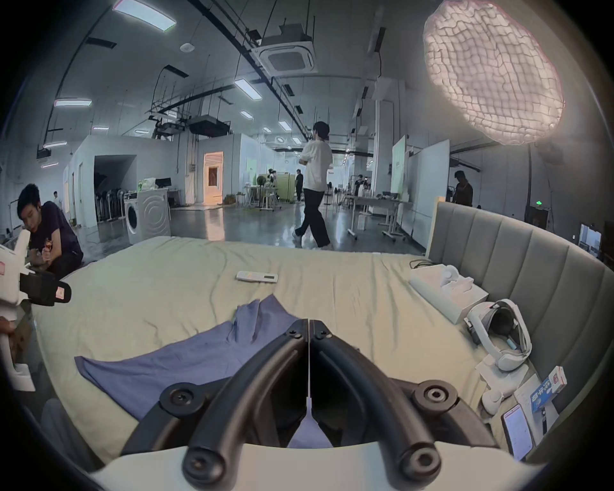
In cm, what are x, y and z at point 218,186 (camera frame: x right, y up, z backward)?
(-368.4, 246.2, -682.2)

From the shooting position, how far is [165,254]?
82.2 cm

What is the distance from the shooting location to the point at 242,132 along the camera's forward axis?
6523 mm

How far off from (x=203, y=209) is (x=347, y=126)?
6462mm

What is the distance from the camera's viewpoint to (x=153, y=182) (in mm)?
2166

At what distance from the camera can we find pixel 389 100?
14.663 ft

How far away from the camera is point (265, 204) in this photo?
20.107ft

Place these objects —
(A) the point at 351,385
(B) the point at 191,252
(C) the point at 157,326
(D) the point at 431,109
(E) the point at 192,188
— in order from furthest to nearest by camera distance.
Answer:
(E) the point at 192,188
(D) the point at 431,109
(B) the point at 191,252
(C) the point at 157,326
(A) the point at 351,385

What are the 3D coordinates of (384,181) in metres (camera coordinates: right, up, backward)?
(2.538, 2.089, -5.353)

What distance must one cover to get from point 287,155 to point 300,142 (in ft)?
2.886

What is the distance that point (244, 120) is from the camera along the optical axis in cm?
620.1

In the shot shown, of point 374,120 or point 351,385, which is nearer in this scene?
point 351,385

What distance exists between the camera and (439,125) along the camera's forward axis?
14.735 feet

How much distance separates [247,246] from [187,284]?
1.552 feet

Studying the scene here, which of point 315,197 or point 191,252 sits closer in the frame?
point 191,252

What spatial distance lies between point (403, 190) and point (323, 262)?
11.312 ft

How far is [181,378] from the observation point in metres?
0.241

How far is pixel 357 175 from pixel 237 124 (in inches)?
214.97

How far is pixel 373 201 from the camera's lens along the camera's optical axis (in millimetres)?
3083

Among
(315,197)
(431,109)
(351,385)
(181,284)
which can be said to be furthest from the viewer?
(431,109)

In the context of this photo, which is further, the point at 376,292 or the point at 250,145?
the point at 250,145

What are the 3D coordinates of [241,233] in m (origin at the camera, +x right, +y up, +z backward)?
(-1.233, 0.228, -3.299)

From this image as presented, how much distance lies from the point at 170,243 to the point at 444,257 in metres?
1.643
